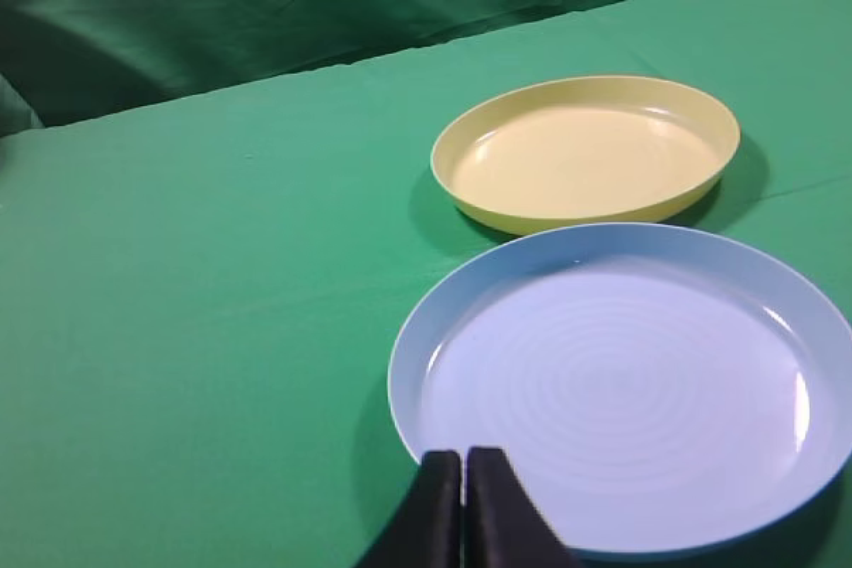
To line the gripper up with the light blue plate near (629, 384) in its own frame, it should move 3.0 in right and 2.7 in down.
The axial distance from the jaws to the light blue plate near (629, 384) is 7.2 in.
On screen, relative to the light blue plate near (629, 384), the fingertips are lower.
